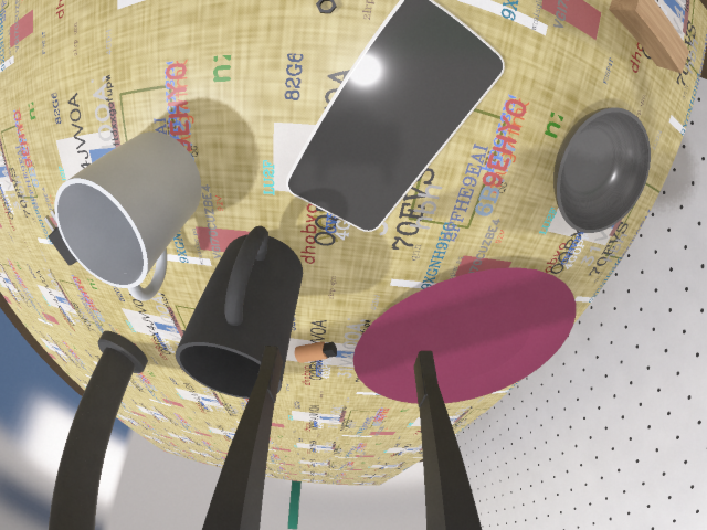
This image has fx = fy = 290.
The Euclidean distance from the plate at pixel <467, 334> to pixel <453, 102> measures 23.0 cm.
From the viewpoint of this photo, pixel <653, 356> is 28.9 cm away.
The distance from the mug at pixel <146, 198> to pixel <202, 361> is 11.8 cm.
